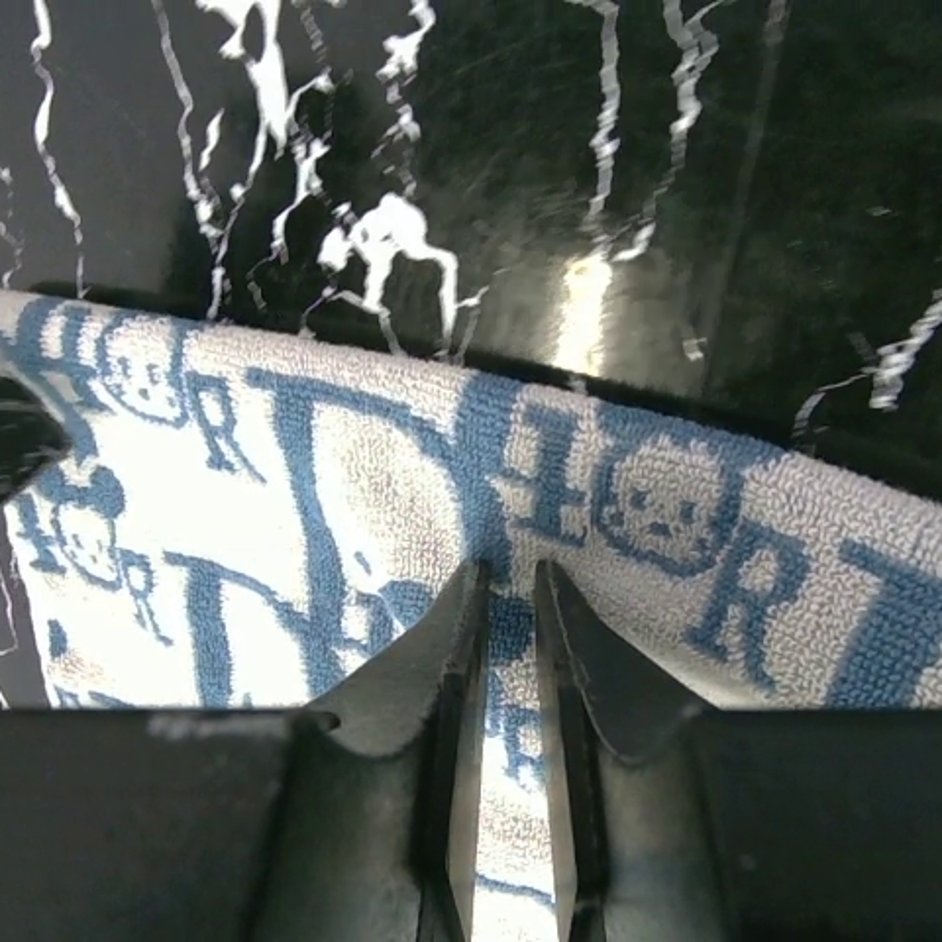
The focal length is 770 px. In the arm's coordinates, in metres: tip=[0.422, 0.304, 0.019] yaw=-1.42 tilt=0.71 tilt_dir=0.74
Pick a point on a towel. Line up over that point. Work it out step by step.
Towel: at (265, 501)
Where the gripper would land: (511, 579)
Error right in the picture ≈ -0.056 m
Error up in the picture ≈ 0.009 m
Picture right, in the arm's axes = (cos(yaw), sin(yaw)) = (cos(-1.42), sin(-1.42)) = (0.150, -0.989)
Picture up, in the arm's axes = (-sin(yaw), cos(yaw)) = (0.989, 0.150)
Move = error right × picture right + error up × picture up = -0.056 × (0.150, -0.989) + 0.009 × (0.989, 0.150) = (0.001, 0.057) m
Goal = tip + move = (0.422, 0.304) + (0.001, 0.057) = (0.423, 0.361) m
Length of the move = √(0.001² + 0.057²) = 0.057 m
Already lined up (within 0.02 m)? 0.057 ≥ 0.02, so no
